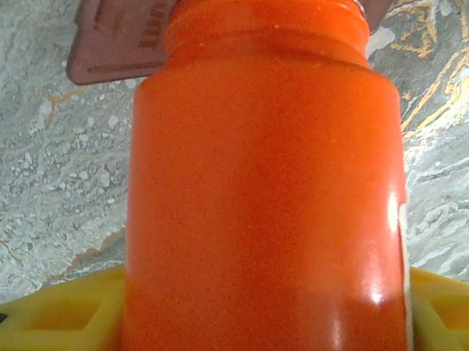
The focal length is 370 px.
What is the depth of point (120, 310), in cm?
6.4
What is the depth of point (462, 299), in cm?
6.7
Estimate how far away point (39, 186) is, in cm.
13.3
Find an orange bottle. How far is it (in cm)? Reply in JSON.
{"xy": [266, 259], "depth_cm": 5.3}
